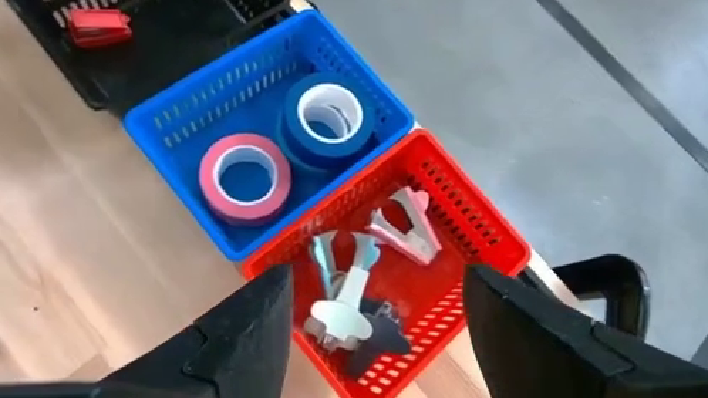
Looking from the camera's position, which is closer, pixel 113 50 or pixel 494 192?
pixel 113 50

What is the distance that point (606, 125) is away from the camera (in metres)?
1.47

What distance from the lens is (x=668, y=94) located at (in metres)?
1.57

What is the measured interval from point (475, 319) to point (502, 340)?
0.48 inches

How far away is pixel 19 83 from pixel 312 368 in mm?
287

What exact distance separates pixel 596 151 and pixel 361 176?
4.472 feet

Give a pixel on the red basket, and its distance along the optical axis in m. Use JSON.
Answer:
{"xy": [447, 250], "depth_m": 0.341}

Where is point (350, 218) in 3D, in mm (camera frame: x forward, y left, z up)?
(329, 3, -14)

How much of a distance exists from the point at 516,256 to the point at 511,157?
1.13 meters

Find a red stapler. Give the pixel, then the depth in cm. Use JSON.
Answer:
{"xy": [98, 26], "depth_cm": 32.0}

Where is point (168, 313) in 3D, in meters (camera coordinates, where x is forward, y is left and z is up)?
(0.294, 0.121, -0.074)

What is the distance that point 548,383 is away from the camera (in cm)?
7.2

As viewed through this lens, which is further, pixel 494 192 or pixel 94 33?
pixel 494 192

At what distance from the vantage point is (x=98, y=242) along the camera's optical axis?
11.70 inches

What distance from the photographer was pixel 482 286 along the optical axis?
0.309 feet

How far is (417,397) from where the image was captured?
1.015ft

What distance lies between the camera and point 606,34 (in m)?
1.61

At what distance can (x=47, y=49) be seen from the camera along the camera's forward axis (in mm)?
276

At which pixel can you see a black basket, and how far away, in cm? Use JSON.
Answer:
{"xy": [148, 3], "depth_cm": 35.6}

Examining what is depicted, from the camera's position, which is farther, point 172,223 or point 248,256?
point 172,223

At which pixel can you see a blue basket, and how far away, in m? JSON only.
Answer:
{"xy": [250, 117], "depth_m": 0.342}
